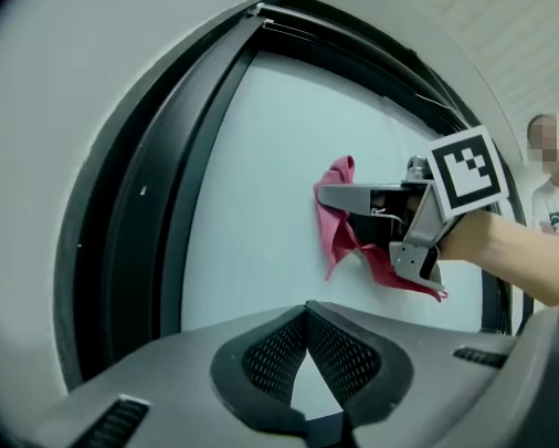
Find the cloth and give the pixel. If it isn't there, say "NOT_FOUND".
(338, 215)
